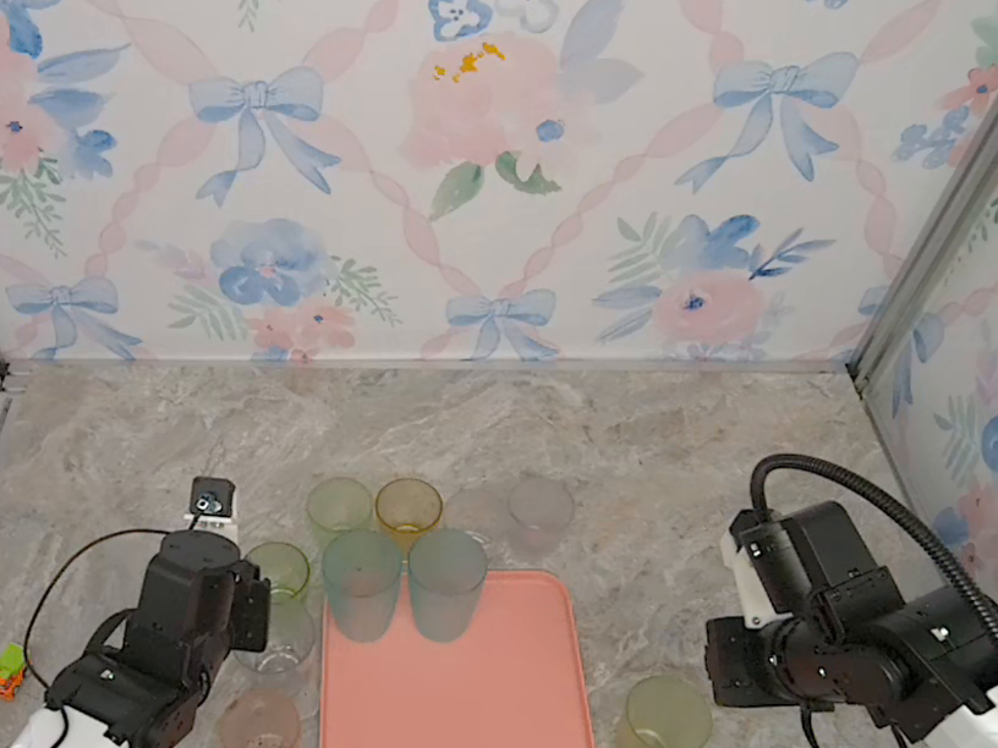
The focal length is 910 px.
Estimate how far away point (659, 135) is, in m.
1.032
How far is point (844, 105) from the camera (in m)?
1.001
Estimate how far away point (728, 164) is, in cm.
106.2
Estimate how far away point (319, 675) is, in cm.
94.0
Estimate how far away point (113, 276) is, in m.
1.180
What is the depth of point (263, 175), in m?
1.069
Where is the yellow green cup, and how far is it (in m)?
(652, 727), 0.911 m
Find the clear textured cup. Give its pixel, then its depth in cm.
(544, 504), 100.9 cm
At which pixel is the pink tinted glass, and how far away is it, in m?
(261, 733), 0.907 m
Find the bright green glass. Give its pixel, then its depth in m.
(286, 562), 0.965 m
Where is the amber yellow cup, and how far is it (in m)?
(411, 498), 1.027 m
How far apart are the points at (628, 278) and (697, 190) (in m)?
0.141
